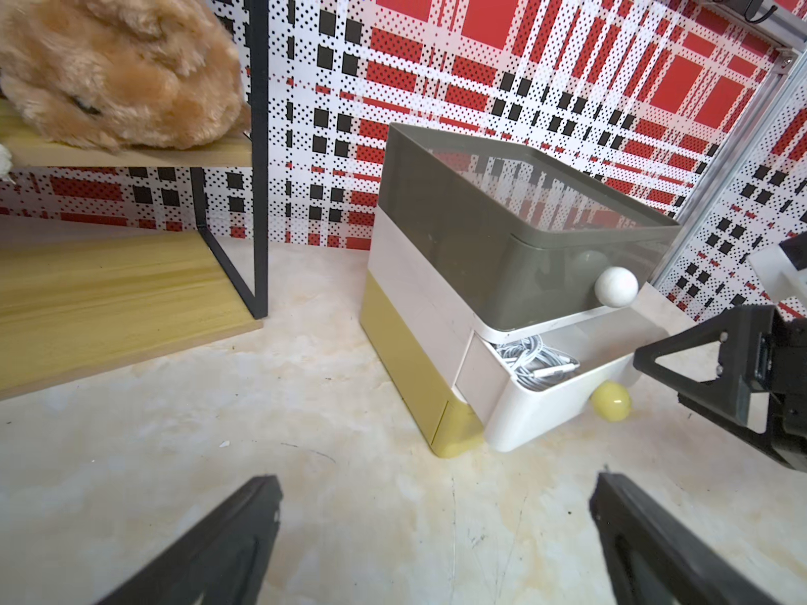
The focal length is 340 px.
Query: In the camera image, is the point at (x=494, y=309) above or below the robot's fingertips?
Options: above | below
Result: above
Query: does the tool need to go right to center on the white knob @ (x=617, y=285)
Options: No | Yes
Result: Yes
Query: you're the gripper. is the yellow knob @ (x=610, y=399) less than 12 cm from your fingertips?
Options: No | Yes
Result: No
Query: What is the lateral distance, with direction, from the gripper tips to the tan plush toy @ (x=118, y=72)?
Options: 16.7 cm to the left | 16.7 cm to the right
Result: 16.7 cm to the left
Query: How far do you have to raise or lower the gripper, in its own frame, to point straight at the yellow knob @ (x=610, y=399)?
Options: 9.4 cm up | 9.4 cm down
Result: 9.4 cm down
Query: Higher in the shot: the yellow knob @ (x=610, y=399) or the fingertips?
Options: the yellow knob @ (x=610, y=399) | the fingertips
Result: the yellow knob @ (x=610, y=399)
